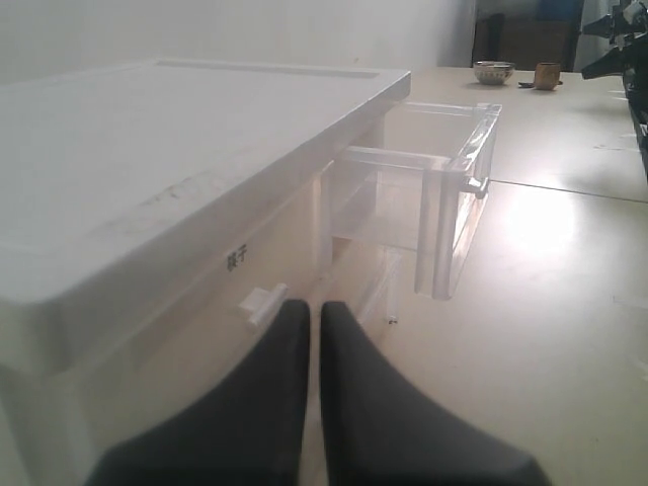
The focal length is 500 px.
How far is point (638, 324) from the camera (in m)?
0.485
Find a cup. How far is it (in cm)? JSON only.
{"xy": [547, 76], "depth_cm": 169.3}
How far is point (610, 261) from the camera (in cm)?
59.4
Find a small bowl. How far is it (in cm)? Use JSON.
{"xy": [493, 71], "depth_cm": 178.9}
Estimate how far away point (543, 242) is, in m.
0.646
